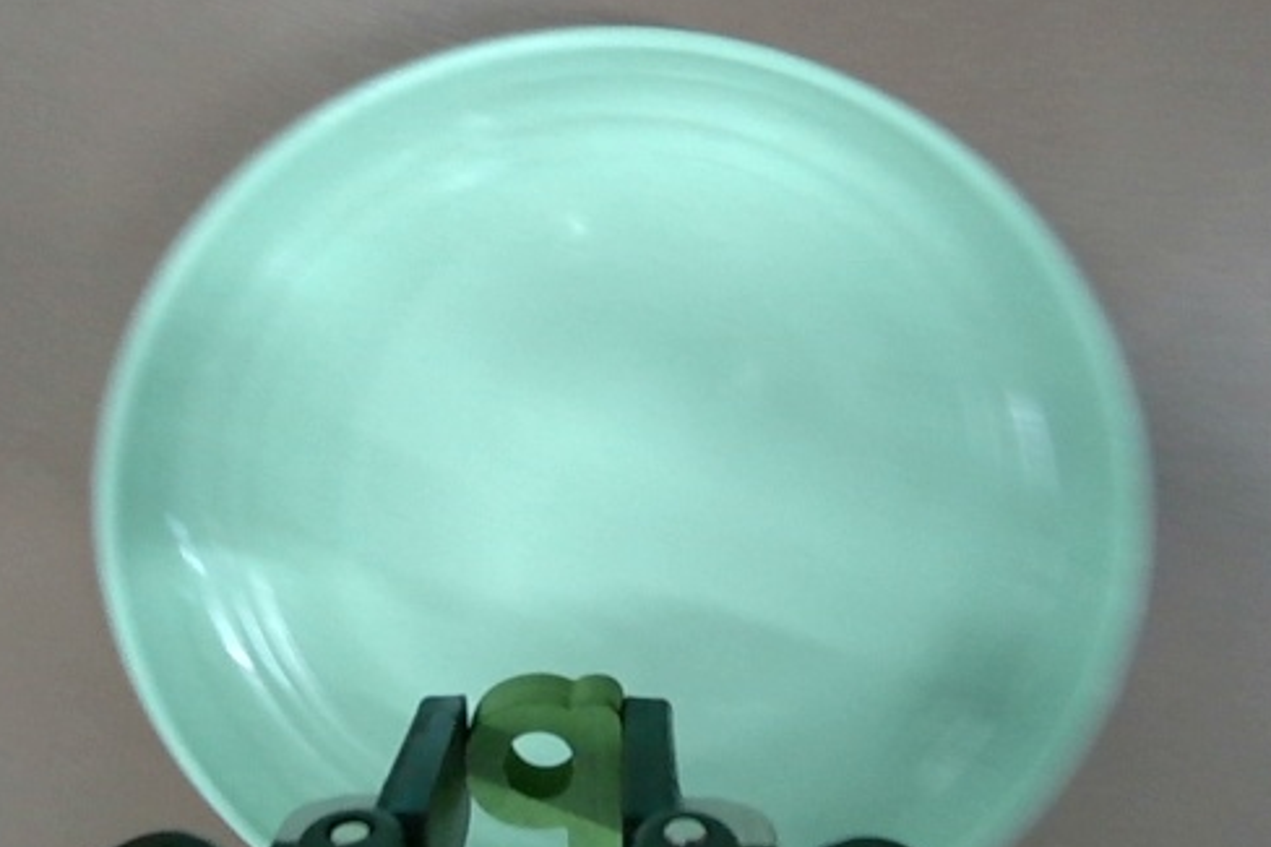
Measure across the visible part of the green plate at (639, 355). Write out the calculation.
Actual span ≈ 19.3 cm
Edges: (103, 423), (1144, 465)
Span in the image = √((1144 − 103)² + (465 − 423)²) = 1042 px
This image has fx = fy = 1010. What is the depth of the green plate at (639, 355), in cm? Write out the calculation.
Depth = focal length × actual span ÷ span in the image = 1010 × 19.3 ÷ 1042 = 18.7 cm
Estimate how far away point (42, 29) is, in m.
0.193
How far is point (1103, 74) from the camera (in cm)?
19.3
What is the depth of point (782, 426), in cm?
21.0
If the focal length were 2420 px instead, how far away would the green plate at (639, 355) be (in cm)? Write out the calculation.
Depth = focal length × actual span ÷ span in the image = 2420 × 19.3 ÷ 1042 = 44.8 cm
